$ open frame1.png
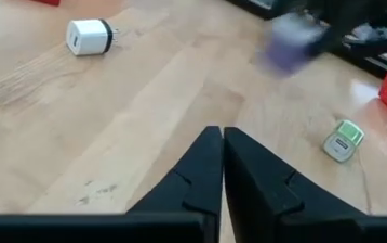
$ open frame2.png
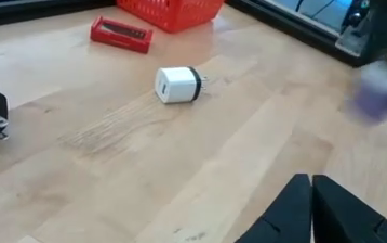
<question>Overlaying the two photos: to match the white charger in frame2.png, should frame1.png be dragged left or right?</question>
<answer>right</answer>
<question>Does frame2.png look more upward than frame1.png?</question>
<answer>yes</answer>
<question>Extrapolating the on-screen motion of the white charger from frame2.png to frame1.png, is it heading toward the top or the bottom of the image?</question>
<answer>the top</answer>
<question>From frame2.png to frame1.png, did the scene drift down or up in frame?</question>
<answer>up</answer>
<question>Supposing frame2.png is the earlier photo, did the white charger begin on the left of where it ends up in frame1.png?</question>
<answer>no</answer>
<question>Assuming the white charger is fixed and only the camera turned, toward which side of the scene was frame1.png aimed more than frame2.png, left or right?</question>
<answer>right</answer>
